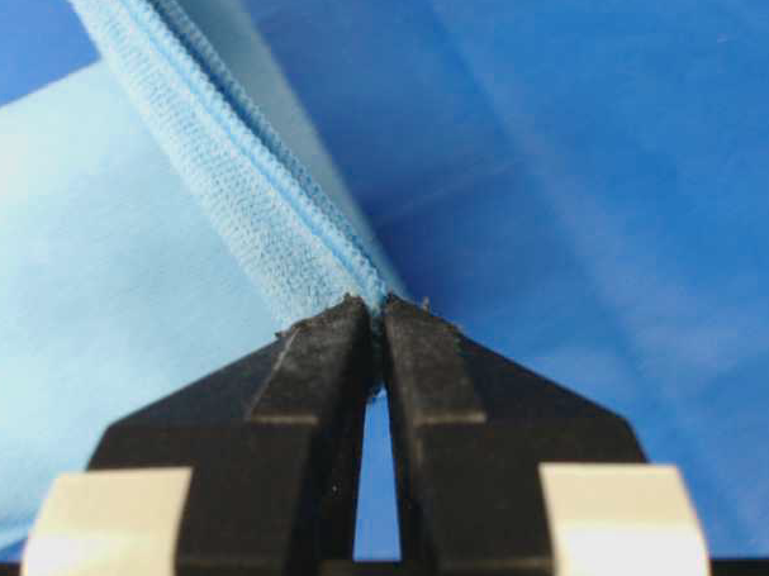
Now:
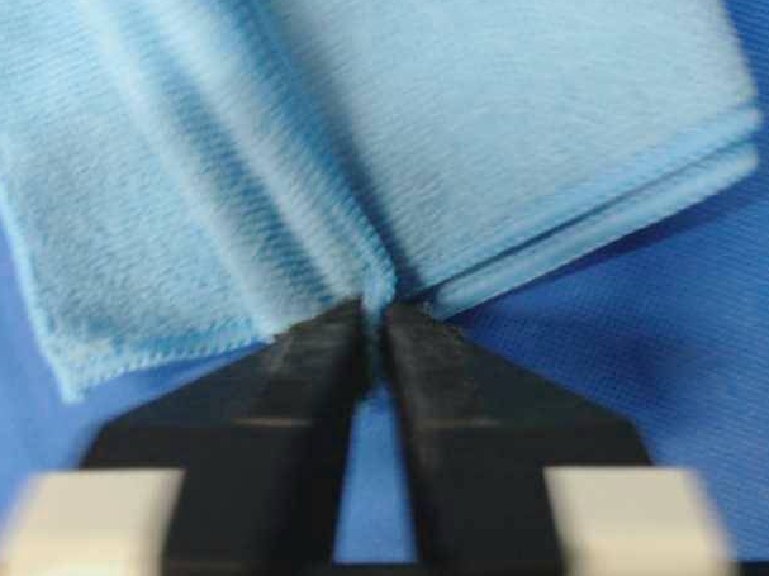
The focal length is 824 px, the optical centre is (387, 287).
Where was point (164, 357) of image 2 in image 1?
out of view
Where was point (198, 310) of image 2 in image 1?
out of view
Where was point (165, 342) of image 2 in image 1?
out of view
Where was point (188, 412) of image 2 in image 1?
on the gripper
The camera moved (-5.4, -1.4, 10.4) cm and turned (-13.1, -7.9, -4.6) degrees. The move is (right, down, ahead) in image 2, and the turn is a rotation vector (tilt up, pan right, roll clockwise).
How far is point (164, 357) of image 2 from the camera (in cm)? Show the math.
Match in image 1: out of view, so can't triangulate
Estimated depth ≈ 16.7 cm
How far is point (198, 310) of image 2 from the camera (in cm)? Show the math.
Match in image 1: out of view, so can't triangulate
Estimated depth ≈ 16.8 cm
